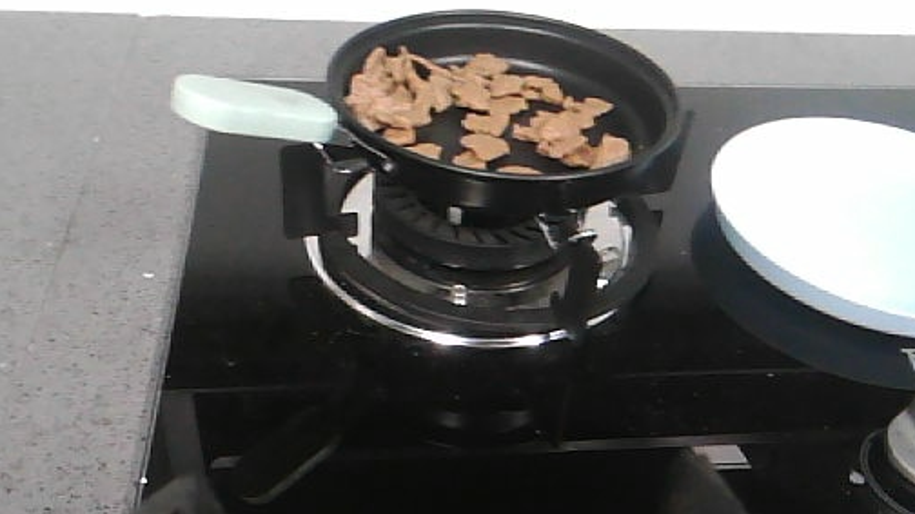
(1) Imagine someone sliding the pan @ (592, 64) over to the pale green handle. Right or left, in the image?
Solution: left
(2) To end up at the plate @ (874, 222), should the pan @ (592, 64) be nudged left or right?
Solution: right
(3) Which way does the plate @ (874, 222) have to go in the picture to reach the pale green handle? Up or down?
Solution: up
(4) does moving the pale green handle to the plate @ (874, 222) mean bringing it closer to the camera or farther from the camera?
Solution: farther
